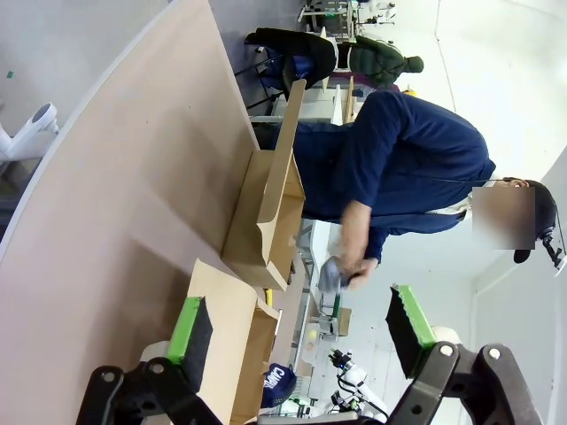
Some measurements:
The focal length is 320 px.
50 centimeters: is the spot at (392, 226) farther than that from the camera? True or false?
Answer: True
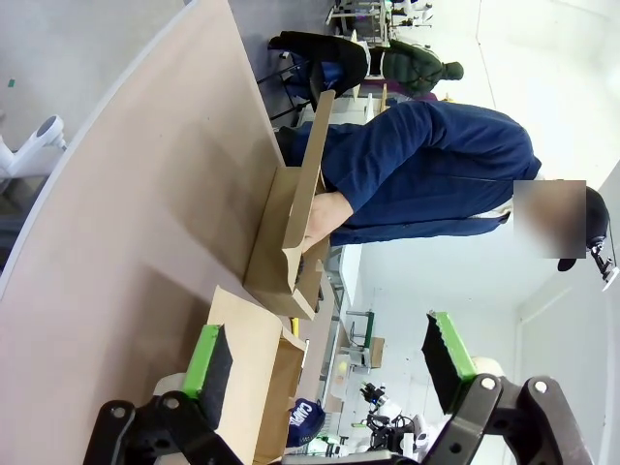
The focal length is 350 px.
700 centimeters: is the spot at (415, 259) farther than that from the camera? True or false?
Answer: False
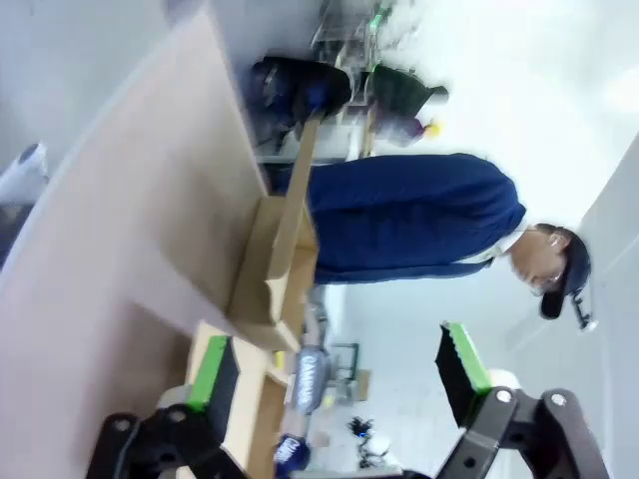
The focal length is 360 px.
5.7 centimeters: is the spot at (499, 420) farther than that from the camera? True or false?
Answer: True
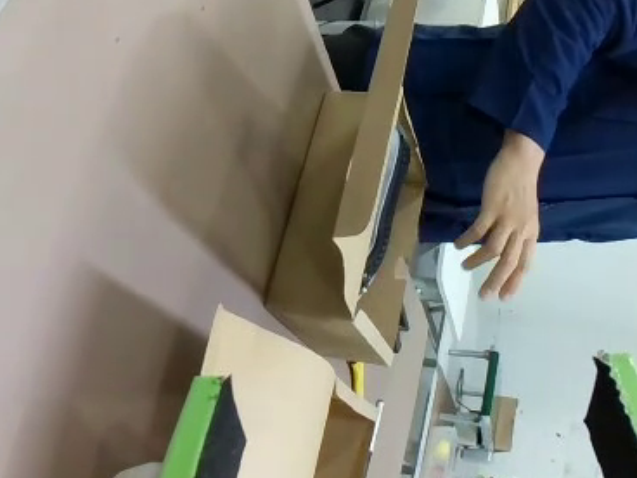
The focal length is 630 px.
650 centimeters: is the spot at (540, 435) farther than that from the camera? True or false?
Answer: False
